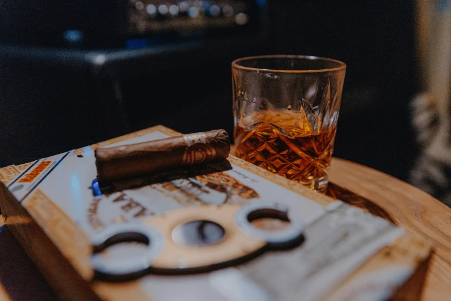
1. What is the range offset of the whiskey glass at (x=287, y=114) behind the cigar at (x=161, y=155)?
Behind the cigar at (x=161, y=155), at a greater camera distance, sits the whiskey glass at (x=287, y=114), by 6.3 cm.
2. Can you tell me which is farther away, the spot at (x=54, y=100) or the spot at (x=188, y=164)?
Between the spot at (x=54, y=100) and the spot at (x=188, y=164), the greater distance from the camera belongs to the spot at (x=54, y=100).
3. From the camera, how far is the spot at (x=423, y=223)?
Seen from the camera, the spot at (x=423, y=223) lies at a depth of 33.1 cm.
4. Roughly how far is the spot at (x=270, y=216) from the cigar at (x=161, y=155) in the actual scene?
The spot at (x=270, y=216) and the cigar at (x=161, y=155) are 7.9 cm apart.
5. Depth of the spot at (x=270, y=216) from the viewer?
Measured from the camera, the spot at (x=270, y=216) is 26.6 cm away.
